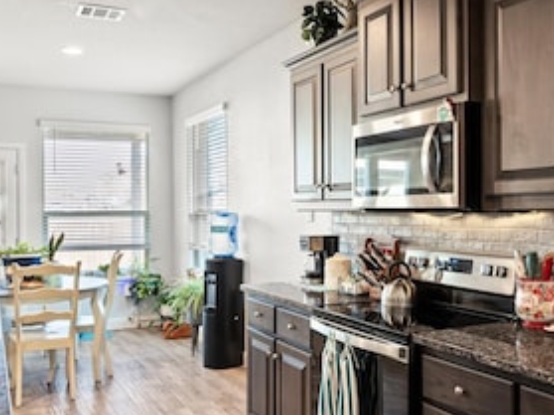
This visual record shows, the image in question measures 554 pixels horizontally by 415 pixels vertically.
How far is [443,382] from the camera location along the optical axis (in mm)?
2071

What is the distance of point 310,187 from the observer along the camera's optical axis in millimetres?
3706

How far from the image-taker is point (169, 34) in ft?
16.3

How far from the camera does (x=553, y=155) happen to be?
210 centimetres

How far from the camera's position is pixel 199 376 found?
5.10 metres

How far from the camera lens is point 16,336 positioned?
4449 mm

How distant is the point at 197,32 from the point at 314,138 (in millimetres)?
1789

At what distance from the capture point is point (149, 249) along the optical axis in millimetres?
7493

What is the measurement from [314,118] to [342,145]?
12.9 inches

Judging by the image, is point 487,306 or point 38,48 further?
point 38,48

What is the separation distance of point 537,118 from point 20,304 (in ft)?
11.9

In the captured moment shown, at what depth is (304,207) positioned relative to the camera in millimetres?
3887

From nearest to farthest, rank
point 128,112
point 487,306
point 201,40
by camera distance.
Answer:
point 487,306
point 201,40
point 128,112

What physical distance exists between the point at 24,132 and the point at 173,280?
2.32 metres

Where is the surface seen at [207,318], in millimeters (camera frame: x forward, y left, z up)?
(5383, 584, -952)

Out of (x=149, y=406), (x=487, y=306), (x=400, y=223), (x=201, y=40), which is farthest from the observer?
(x=201, y=40)

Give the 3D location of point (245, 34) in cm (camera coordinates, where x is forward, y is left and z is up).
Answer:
(500, 24, 134)

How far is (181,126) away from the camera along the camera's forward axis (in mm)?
7231

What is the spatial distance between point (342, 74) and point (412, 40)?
28.1 inches

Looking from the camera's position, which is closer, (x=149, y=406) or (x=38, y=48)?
(x=149, y=406)

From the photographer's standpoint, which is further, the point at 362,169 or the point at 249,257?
the point at 249,257

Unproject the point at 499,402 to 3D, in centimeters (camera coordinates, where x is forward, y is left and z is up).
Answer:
(183, -66, -58)

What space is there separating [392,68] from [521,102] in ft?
2.37
